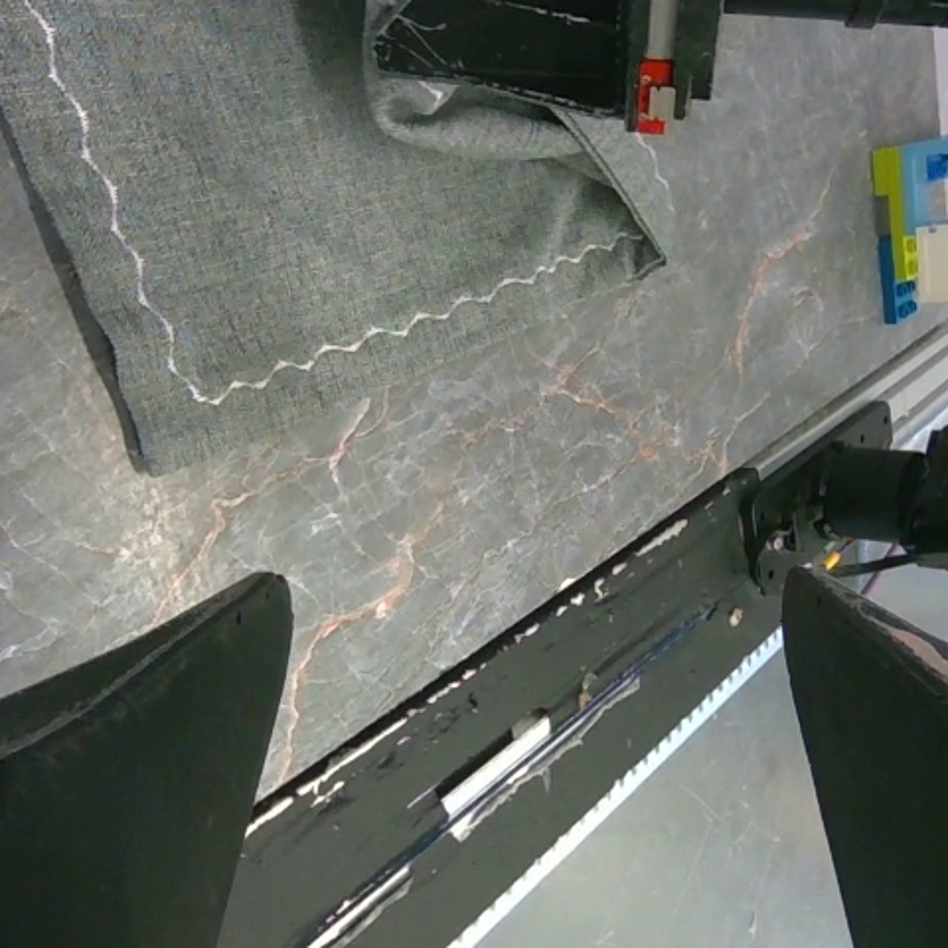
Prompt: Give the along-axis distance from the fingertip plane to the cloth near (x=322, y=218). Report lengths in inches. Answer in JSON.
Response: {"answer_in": 7.7}

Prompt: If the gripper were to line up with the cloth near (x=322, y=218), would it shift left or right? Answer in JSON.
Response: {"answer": "left"}

